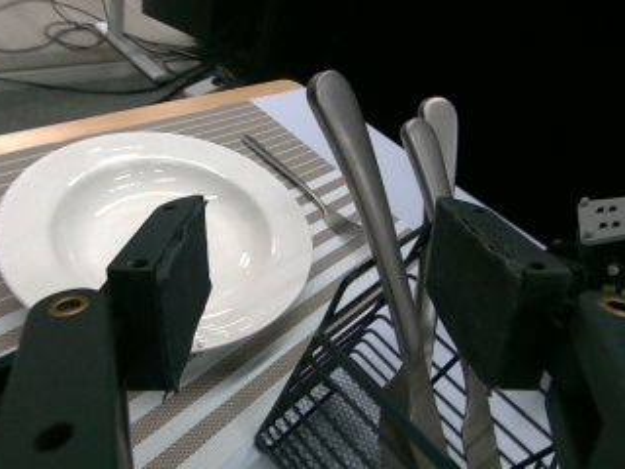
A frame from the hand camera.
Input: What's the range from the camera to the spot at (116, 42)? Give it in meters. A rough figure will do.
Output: 1.81 m
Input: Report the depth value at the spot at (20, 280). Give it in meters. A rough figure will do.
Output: 0.23 m
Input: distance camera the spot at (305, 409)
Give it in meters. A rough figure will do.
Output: 0.27 m
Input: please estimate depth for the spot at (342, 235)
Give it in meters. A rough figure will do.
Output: 0.39 m
